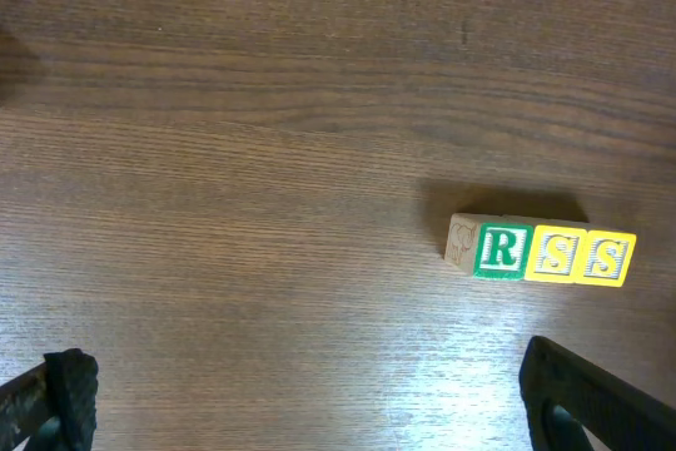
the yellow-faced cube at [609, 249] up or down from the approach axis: down
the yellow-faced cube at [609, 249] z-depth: 218 millimetres
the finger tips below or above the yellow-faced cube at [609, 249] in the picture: below
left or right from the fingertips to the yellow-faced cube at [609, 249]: right
